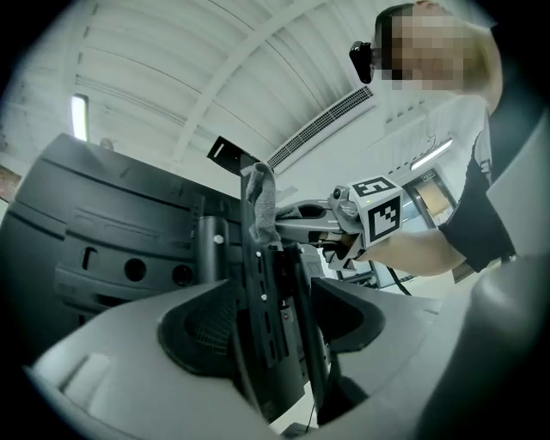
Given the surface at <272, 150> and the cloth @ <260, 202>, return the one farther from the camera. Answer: The surface at <272, 150>, by depth.
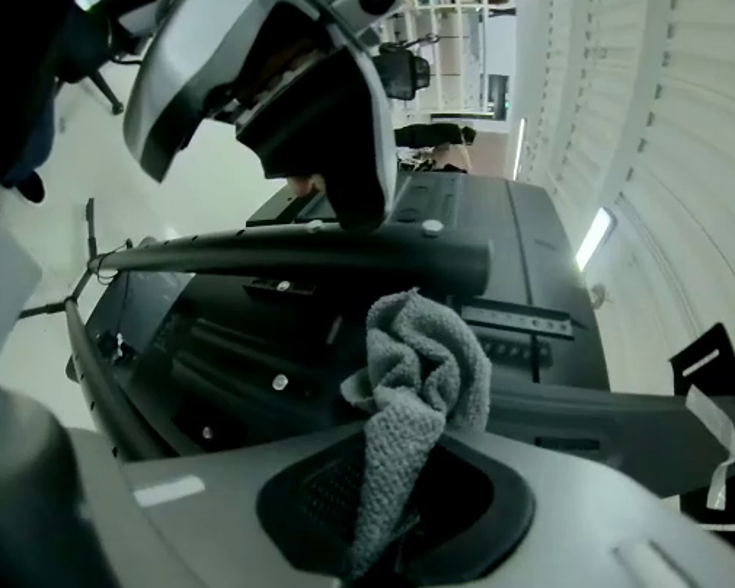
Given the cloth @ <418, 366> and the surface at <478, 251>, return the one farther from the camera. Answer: The surface at <478, 251>, by depth.
